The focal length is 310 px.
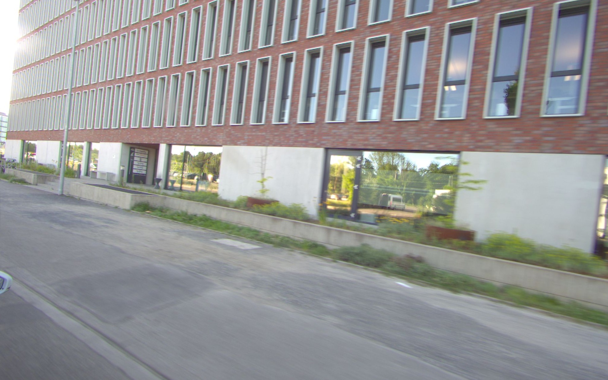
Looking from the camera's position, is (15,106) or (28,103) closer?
(28,103)

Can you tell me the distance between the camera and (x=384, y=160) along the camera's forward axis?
16.7 m

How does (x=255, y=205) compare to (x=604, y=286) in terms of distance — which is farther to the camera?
(x=255, y=205)

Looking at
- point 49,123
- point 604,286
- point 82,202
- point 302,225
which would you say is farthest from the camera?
point 49,123

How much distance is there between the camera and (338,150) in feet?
39.4

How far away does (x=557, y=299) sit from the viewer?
5577mm

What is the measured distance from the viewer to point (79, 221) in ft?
28.7

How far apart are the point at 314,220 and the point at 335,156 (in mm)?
2847

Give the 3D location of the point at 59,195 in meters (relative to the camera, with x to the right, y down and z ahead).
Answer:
(-11.29, -0.14, 14.36)

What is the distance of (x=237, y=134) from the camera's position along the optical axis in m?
14.9

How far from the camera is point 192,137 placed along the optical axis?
16909 millimetres

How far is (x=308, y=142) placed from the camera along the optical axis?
12.6m

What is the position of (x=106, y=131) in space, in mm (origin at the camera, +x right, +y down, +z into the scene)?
(-14407, -4684, 22589)

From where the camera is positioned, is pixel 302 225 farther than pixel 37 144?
No

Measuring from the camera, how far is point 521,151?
341 inches

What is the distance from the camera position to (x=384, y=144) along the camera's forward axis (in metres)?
10.9

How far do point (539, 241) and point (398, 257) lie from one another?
4.25 m

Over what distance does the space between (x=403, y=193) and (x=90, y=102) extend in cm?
2514

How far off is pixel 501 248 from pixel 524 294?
1.11m

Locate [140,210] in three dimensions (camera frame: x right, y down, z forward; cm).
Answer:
(-614, 42, 1167)

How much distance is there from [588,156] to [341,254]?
6.68 m

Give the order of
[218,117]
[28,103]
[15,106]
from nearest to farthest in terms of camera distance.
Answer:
[218,117] → [28,103] → [15,106]

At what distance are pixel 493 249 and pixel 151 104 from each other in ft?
63.8
